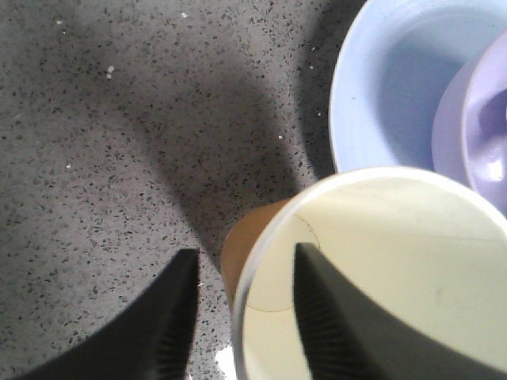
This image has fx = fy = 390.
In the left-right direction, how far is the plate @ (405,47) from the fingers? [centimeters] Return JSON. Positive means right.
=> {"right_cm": 9.9}
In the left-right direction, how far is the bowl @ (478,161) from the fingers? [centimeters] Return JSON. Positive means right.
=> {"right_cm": 14.4}
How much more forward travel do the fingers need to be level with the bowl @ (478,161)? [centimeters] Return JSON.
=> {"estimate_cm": 12.1}
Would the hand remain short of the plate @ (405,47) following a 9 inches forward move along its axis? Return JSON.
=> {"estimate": false}
